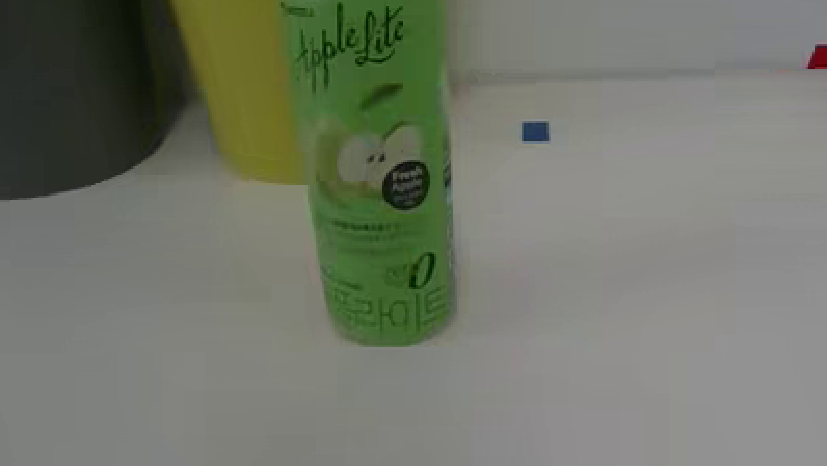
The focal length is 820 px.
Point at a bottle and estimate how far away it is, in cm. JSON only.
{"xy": [362, 13], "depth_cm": 28.9}
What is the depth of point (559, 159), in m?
0.537
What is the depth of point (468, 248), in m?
0.446
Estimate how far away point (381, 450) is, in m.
0.319
